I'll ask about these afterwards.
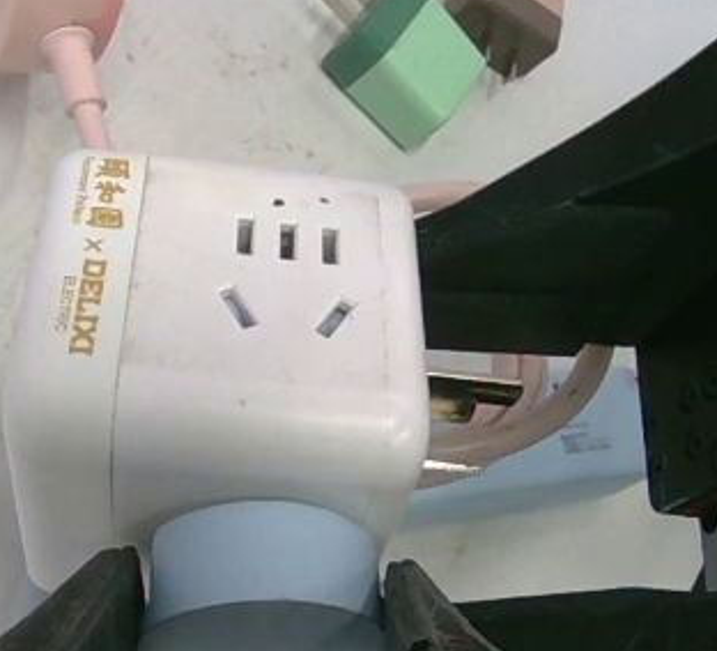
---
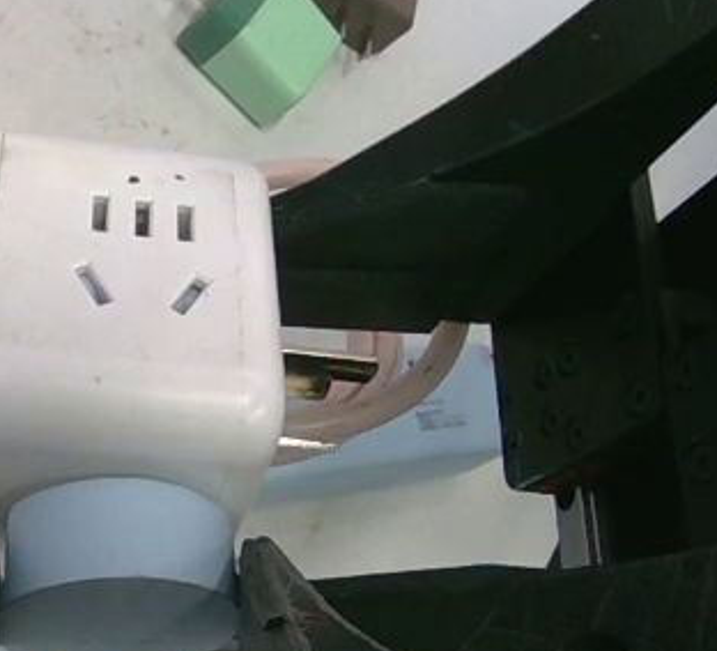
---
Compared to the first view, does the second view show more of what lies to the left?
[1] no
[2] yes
[1] no
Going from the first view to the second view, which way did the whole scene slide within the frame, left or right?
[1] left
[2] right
[1] left
